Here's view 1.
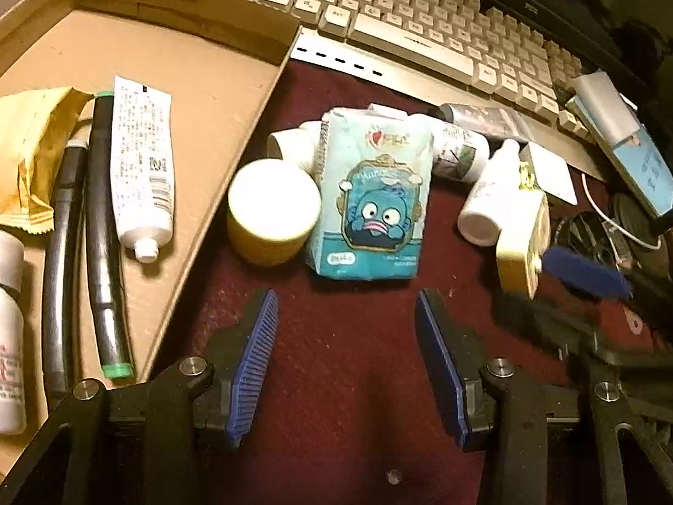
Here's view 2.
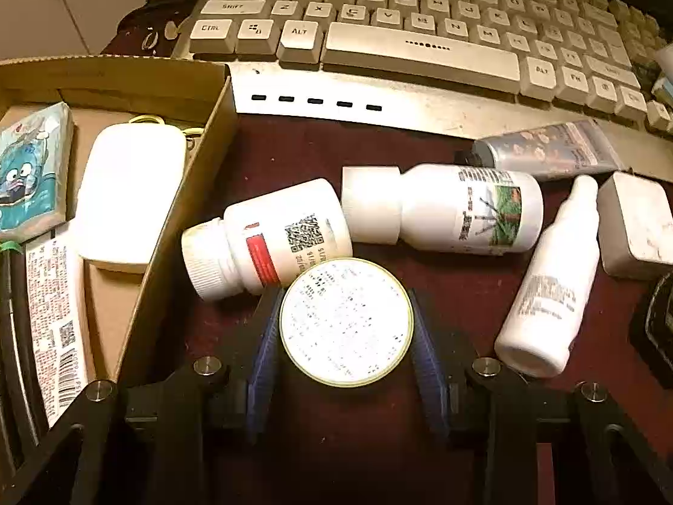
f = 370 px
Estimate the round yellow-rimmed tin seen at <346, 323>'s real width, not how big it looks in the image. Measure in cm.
3.8 cm
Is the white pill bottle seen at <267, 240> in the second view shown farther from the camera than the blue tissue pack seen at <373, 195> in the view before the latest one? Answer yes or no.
No
